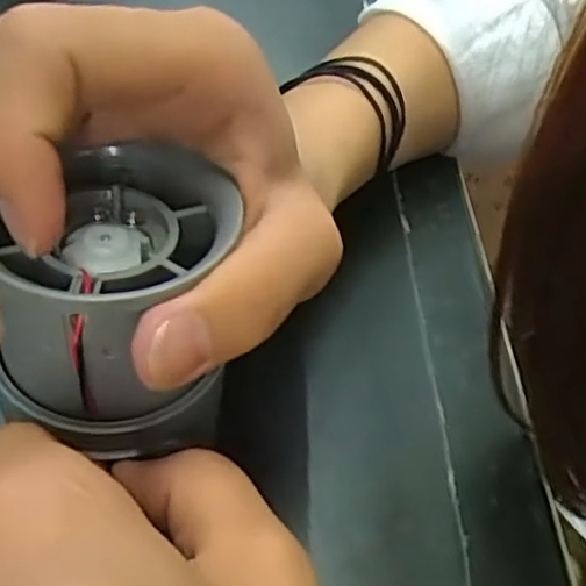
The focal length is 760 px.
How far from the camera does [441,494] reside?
0.217 metres

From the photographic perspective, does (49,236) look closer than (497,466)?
Yes

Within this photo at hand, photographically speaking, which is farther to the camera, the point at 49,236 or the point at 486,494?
the point at 486,494

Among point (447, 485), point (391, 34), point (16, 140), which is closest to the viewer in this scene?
point (16, 140)

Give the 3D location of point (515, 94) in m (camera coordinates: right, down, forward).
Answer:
(0.085, -0.076, 0.298)

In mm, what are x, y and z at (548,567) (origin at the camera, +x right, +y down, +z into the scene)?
(68, 73, 210)

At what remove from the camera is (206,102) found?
0.146m

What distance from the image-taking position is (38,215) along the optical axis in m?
0.127

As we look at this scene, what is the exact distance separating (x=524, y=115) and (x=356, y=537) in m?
0.184

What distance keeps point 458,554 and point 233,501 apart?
89mm

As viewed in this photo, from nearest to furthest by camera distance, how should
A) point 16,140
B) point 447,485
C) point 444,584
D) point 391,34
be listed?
1. point 16,140
2. point 444,584
3. point 447,485
4. point 391,34

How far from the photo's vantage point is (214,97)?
0.146 meters

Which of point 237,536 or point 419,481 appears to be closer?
point 237,536

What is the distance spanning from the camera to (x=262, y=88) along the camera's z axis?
153 mm

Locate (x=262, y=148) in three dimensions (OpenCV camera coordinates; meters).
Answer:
(-0.006, -0.030, 0.157)

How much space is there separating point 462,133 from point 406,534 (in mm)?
159

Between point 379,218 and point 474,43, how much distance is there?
0.236 ft

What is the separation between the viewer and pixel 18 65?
119 millimetres

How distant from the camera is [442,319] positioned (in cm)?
26.1

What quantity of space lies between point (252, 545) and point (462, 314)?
15.2cm

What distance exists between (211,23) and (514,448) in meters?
0.153

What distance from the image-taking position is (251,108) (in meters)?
0.151

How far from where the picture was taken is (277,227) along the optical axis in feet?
0.509
